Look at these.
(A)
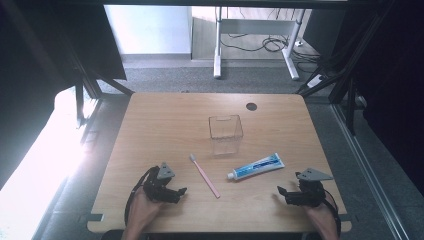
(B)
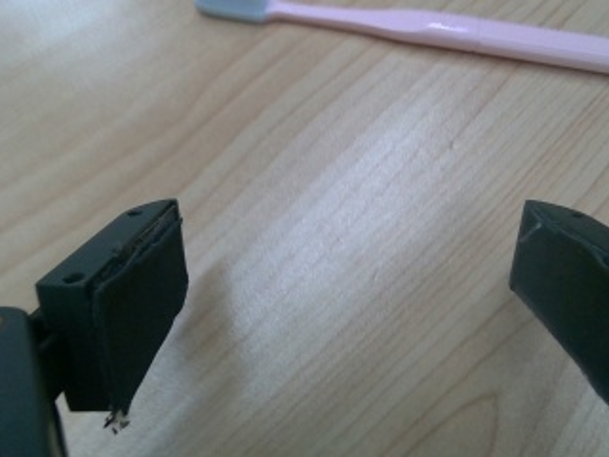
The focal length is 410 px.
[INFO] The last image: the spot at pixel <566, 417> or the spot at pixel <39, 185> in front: the spot at pixel <566, 417>
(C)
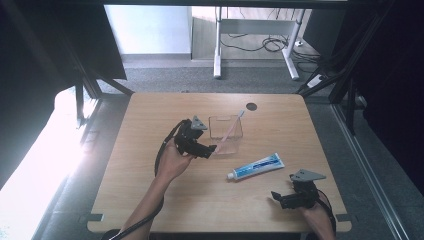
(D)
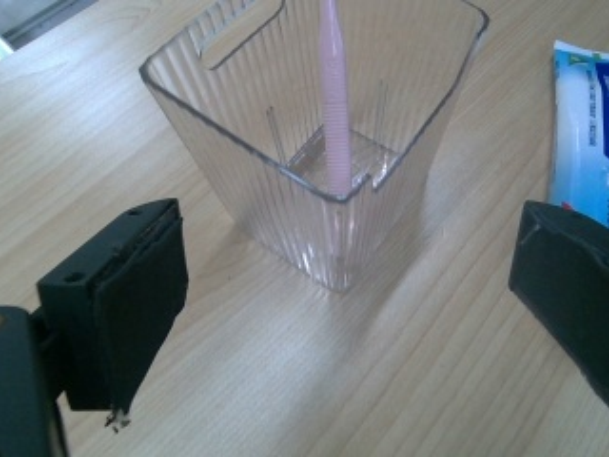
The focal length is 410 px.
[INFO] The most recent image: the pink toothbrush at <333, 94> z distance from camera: 7.4 inches
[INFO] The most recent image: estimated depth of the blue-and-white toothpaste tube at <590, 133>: 8.7 inches
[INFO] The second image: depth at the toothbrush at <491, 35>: 5.6 inches
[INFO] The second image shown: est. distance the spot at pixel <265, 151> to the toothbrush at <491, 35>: 3.6 inches
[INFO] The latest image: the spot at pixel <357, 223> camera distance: 5.9 inches
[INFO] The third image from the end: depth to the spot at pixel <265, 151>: 5.2 inches
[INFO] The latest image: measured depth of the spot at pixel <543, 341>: 7.9 inches
